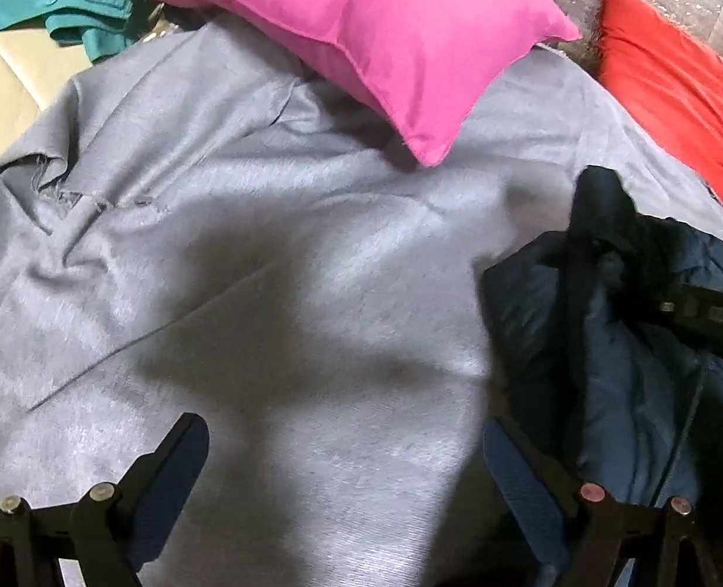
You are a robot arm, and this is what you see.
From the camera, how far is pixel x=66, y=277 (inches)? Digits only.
8.0
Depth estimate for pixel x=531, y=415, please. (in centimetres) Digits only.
15.8
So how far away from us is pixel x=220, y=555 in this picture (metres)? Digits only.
0.129
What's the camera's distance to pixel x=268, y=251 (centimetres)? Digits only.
22.1
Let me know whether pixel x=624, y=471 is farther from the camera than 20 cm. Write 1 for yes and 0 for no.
0
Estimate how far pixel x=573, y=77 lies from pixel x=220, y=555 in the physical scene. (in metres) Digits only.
0.557
